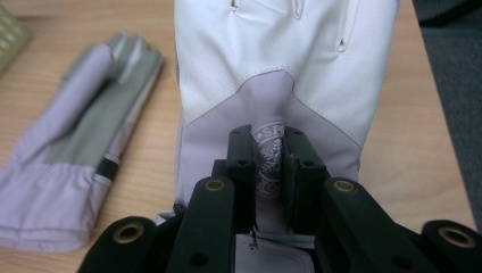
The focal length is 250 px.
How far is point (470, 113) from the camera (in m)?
0.869
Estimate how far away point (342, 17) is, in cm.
10.6
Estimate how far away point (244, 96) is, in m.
0.099
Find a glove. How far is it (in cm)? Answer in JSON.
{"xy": [57, 173], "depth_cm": 20.6}
